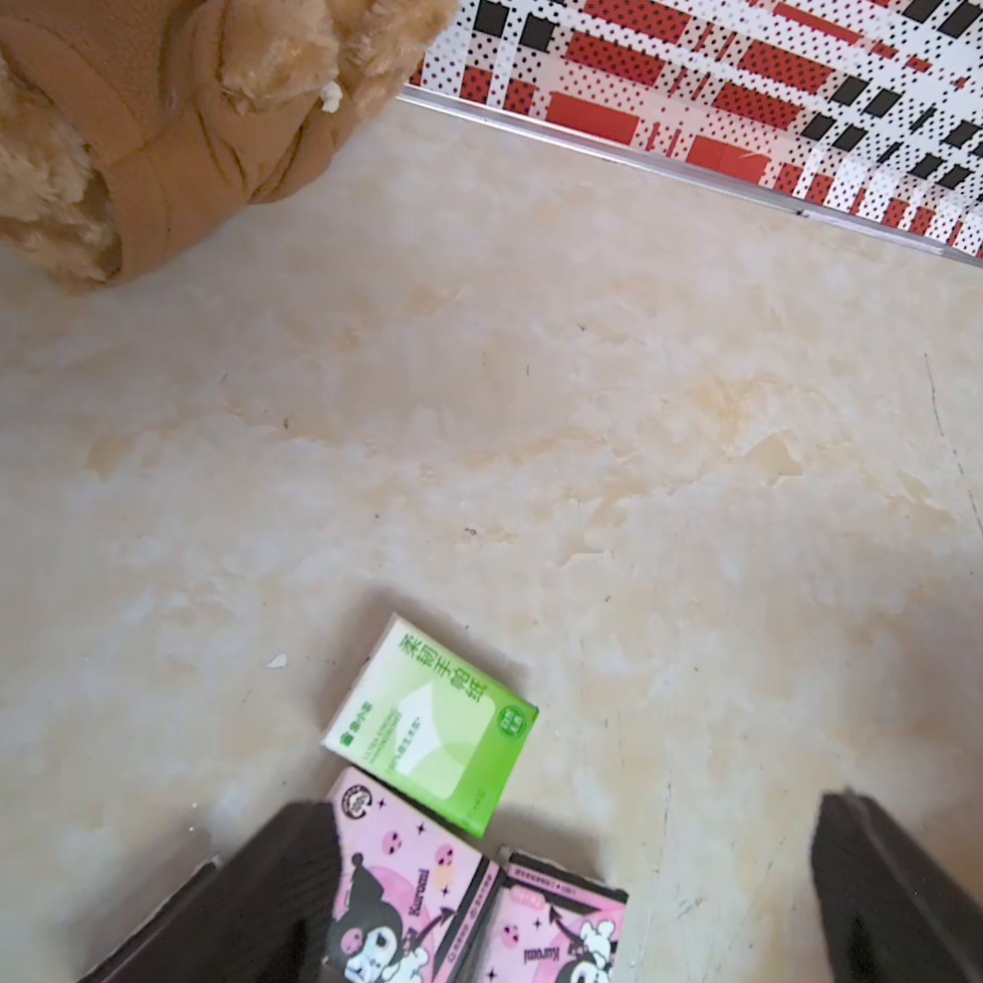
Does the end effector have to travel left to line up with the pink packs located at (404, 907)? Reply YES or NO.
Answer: YES
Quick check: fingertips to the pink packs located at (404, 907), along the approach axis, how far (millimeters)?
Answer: around 87 mm
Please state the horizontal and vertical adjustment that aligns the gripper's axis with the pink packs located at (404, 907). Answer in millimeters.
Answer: left 62 mm, down 163 mm
